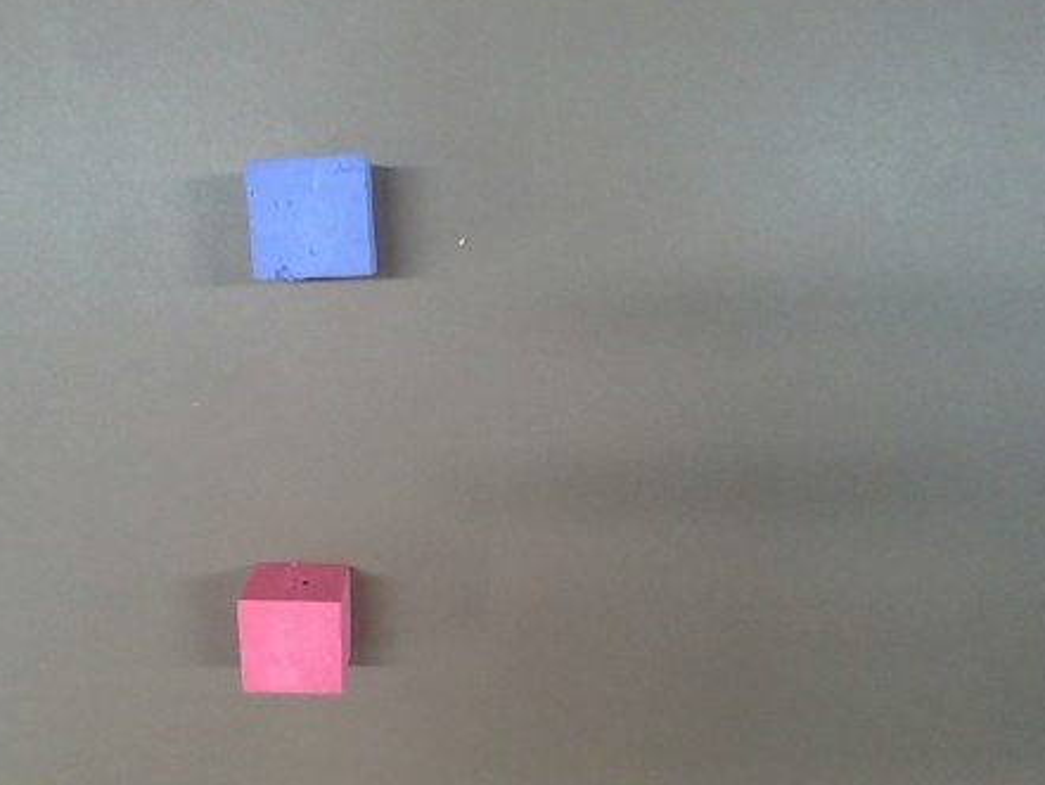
Q1. Estimate the block @ [309, 202]'s real width, not how big it looks in the image. [cm]
A1. About 6.3 cm.

Q2. Could you estimate how far the block @ [309, 202] is from the camera? [cm]
A2. About 46.4 cm.

